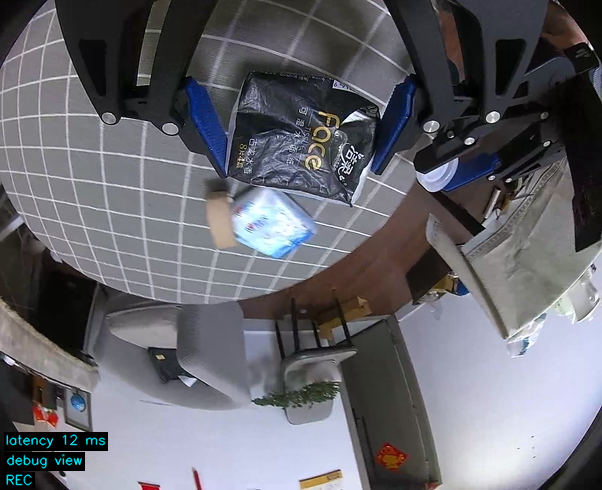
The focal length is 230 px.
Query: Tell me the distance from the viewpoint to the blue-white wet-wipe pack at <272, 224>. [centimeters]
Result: 19.1 centimeters
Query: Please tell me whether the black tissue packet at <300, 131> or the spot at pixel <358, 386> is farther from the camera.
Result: the spot at pixel <358, 386>
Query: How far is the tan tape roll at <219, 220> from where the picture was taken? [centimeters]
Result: 16.2 centimeters
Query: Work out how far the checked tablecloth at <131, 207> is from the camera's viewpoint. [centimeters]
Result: 17.0 centimeters
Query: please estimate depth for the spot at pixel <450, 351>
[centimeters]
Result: 149.5 centimeters
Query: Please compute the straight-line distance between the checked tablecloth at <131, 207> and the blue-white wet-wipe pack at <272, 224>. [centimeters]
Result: 13.6 centimeters
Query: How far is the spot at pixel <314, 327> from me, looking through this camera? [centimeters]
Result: 167.0 centimeters
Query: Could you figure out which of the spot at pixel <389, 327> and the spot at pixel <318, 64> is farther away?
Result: the spot at pixel <389, 327>
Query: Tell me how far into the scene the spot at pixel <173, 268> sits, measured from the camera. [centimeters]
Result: 24.3 centimeters
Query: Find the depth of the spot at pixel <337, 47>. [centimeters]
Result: 11.2 centimeters
